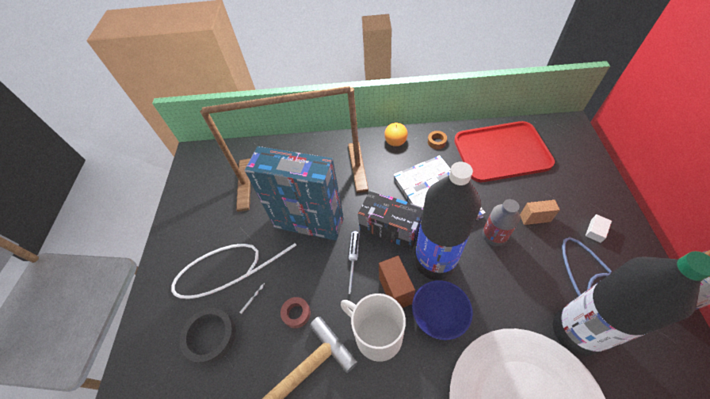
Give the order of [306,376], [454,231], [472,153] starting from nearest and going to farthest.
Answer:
[454,231], [306,376], [472,153]

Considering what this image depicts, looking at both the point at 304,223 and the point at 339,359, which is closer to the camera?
the point at 339,359

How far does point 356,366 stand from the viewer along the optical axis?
0.65 m

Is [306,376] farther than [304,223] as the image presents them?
No

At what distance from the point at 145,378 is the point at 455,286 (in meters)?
0.61

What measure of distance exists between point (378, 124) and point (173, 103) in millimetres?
546

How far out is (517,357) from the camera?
0.64 m

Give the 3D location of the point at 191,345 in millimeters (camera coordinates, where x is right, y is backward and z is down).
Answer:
(-320, -691, 286)

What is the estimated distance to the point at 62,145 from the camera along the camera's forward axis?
81.69 inches

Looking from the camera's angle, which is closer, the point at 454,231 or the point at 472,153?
the point at 454,231

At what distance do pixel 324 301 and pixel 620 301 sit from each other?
1.623ft

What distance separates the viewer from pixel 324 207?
27.12 inches

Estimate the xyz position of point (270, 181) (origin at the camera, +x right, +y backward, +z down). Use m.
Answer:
(-0.158, -0.659, -0.033)

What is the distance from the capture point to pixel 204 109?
693 millimetres

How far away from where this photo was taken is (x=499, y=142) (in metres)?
0.92

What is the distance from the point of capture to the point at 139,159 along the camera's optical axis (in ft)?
7.28

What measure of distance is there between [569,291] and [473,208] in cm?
34.1

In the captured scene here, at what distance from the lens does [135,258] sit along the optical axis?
1827 mm

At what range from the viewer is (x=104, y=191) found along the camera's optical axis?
2.09 m

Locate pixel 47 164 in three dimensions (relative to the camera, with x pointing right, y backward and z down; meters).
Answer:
(-1.716, -1.973, -0.197)

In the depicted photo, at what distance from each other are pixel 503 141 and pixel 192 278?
0.83 meters

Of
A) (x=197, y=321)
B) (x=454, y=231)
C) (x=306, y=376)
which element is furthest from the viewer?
(x=197, y=321)

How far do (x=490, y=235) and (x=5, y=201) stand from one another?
2225 millimetres
